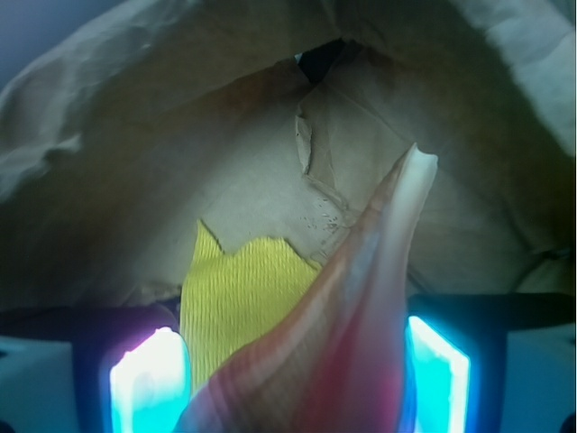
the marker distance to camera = No marker visible
distance camera to the yellow cloth = 0.15 metres
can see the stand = False
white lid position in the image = Not found
